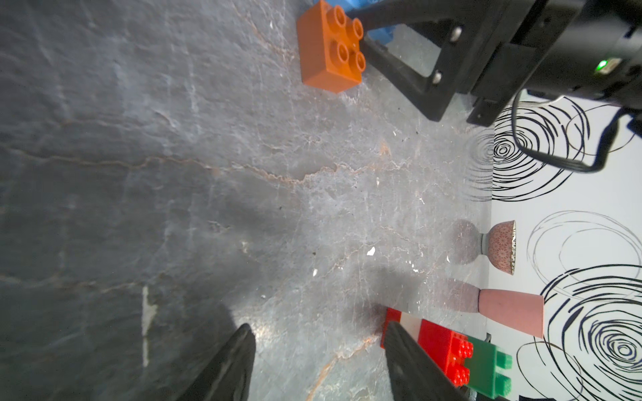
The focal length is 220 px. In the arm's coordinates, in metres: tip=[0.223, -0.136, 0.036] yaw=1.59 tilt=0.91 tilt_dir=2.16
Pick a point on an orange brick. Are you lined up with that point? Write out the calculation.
Orange brick: pixel (333, 60)
Where the gripper would land, going straight down: (276, 306)
Error right in the image ≈ 0.023 m
Error up in the image ≈ 0.119 m
Image right, in the arm's axes = (cos(yaw), sin(yaw)) = (cos(1.59), sin(1.59)) = (-0.019, 1.000)
Image up, in the arm's axes = (-sin(yaw), cos(yaw)) = (-1.000, -0.019)
Move = error right · image right + error up · image up = 0.023 · (-0.019, 1.000) + 0.119 · (-1.000, -0.019) = (-0.119, 0.021) m
Target = tip + move = (0.223, -0.136) + (-0.119, 0.021) = (0.104, -0.115) m
Length of the move = √((-0.119)² + 0.021²) = 0.121 m
Lined up (within 0.02 m)? 0.121 ≥ 0.02, so no
